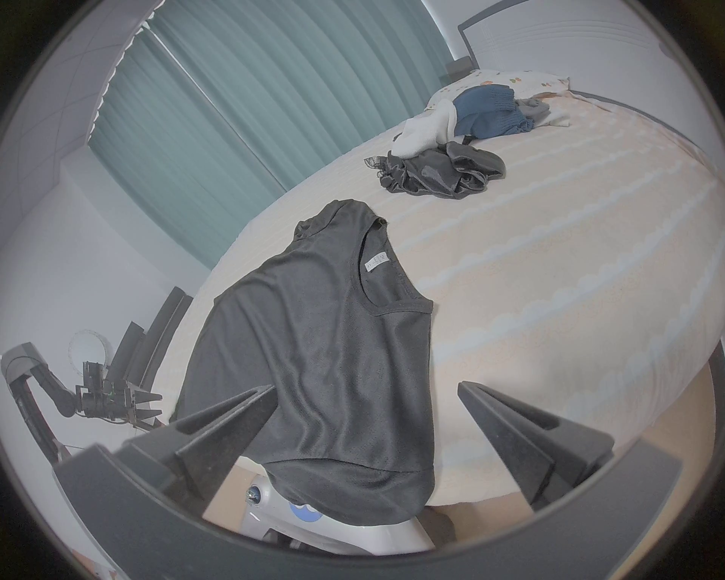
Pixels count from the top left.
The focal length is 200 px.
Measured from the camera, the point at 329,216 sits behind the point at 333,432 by 0.273 metres.
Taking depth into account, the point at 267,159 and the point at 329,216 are 1.479 metres apart.
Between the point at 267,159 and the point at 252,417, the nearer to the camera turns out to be the point at 252,417.
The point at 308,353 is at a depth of 0.218 metres.
